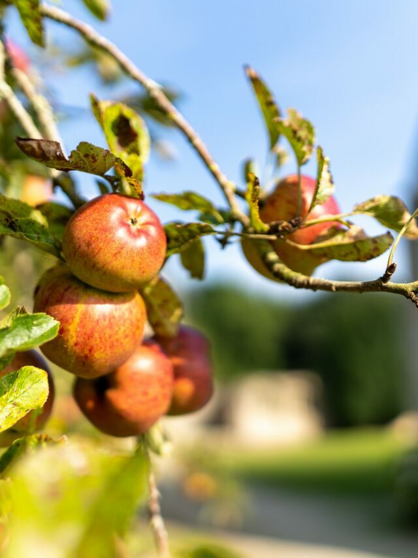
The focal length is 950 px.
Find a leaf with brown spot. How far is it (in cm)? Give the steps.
Pixel: (348, 246)
Opposite edges: (287, 242), (391, 243)
Size in pixels = √((391 − 287)² + (243 − 242)²) = 104 px
Real size ≈ 6.7 cm
Distance = focal length × real size / size in pixels = 950 × 6.7 / 104 = 61.2 cm
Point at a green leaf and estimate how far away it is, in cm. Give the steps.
Pixel: (76, 158)
Opposite edges: (18, 146), (130, 173)
Size in pixels = √((130 − 18)² + (173 − 146)²) = 115 px
Real size ≈ 6.6 cm
Distance = focal length × real size / size in pixels = 950 × 6.6 / 115 = 54.5 cm
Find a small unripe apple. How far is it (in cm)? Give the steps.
Pixel: (88, 323)
Opposite edges: (38, 282), (128, 356)
Size in pixels = √((128 − 38)² + (356 − 282)²) = 117 px
Real size ≈ 7.0 cm
Distance = focal length × real size / size in pixels = 950 × 7.0 / 117 = 56.8 cm
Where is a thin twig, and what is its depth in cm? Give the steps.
Pixel: (156, 97)
Opposite edges: (44, 4), (246, 224)
Size in pixels = √((246 − 44)² + (224 − 4)²) = 299 px
Real size ≈ 21.9 cm
Distance = focal length × real size / size in pixels = 950 × 21.9 / 299 = 69.6 cm
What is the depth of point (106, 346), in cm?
57.4
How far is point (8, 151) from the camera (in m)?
0.94
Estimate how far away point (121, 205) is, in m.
0.57
